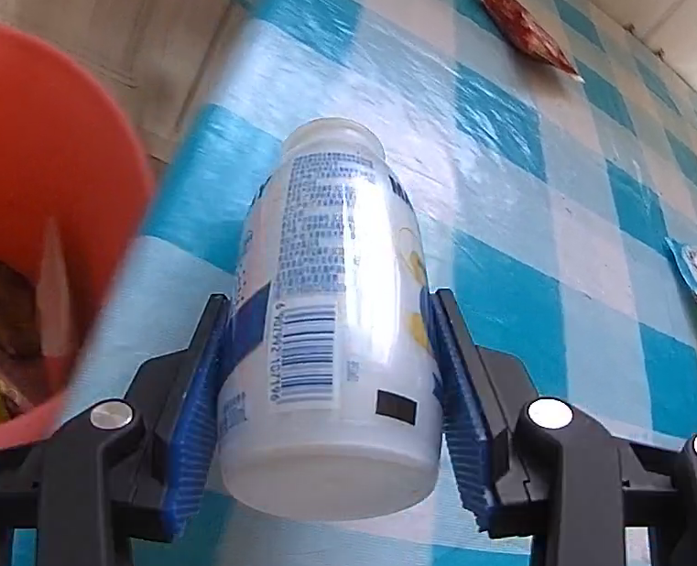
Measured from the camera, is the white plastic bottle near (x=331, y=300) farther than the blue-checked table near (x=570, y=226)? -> no
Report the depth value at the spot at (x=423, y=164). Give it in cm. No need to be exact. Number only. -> 21
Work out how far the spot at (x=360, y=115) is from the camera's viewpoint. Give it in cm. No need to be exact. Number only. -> 21
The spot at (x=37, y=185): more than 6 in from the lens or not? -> yes
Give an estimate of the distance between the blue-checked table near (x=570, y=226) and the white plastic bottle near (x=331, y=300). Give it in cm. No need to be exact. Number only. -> 19
